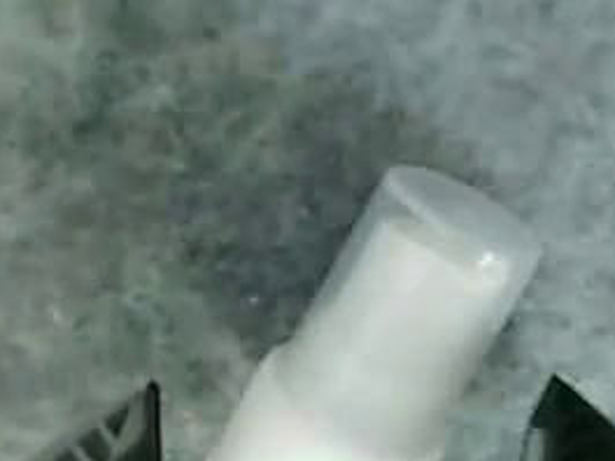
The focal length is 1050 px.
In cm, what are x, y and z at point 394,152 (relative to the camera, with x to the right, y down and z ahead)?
(0.9, -0.8, 11.2)

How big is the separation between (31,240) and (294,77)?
0.033m

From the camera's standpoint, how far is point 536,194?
0.116 meters

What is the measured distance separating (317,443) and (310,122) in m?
0.036

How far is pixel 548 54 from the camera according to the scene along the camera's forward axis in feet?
0.358

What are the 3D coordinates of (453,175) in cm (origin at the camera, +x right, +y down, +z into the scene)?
(1.6, -0.6, 11.4)

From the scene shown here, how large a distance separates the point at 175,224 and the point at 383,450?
3.5cm

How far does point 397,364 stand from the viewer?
115 mm

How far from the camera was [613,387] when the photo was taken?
13.0 cm

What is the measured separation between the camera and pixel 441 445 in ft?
0.411

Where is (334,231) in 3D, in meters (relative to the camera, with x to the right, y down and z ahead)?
(0.003, 0.000, 0.116)

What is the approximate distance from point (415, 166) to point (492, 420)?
0.038 m

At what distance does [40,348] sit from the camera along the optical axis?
0.119 metres

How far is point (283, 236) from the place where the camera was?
0.379 ft

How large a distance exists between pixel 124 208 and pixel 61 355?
0.020 metres

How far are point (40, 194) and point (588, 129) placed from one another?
58 millimetres

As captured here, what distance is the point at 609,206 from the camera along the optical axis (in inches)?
4.67

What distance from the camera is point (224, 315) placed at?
0.120 metres
